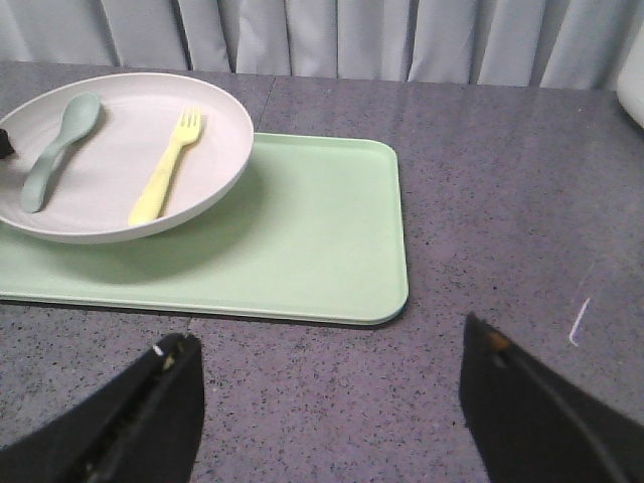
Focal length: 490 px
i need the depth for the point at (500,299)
39.2 cm
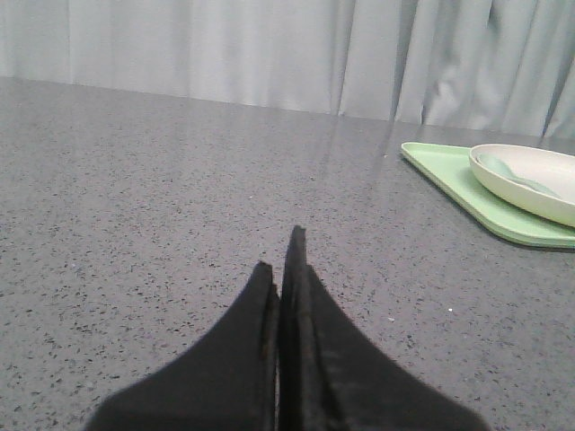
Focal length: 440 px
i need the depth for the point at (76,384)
19.0 cm
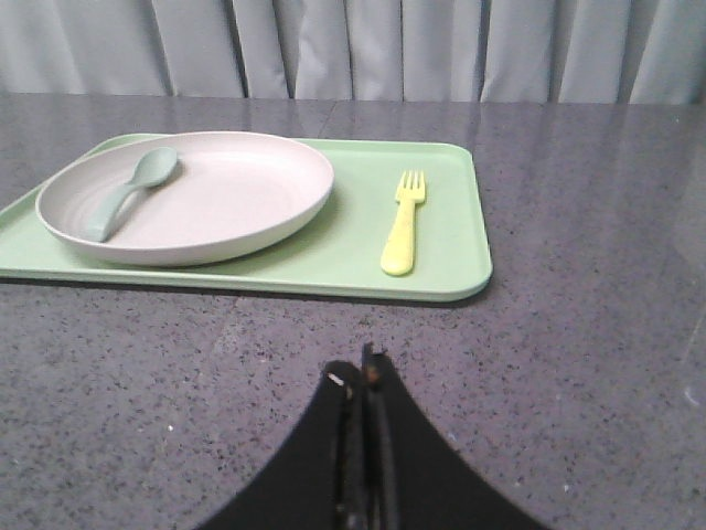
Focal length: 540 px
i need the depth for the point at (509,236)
41.4 cm
